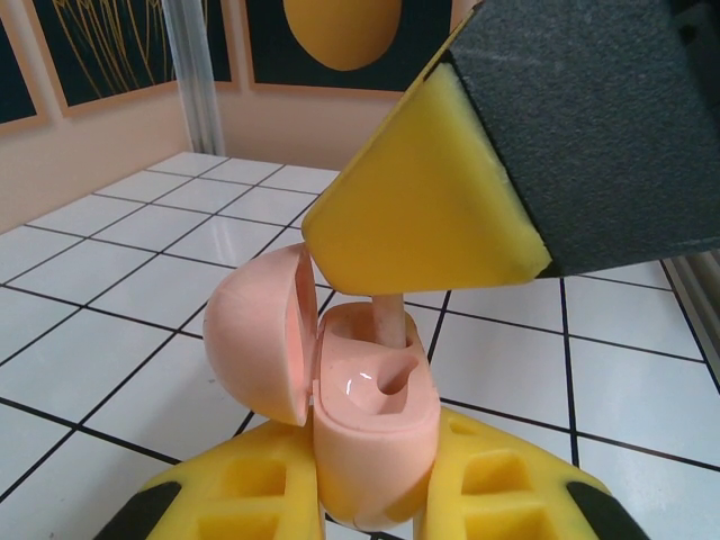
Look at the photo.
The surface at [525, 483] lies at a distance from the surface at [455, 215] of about 1.6 inches.
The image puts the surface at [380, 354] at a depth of 3.2 inches.
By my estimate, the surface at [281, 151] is 30.2 inches from the camera.
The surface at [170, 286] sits 16.4 inches from the camera.
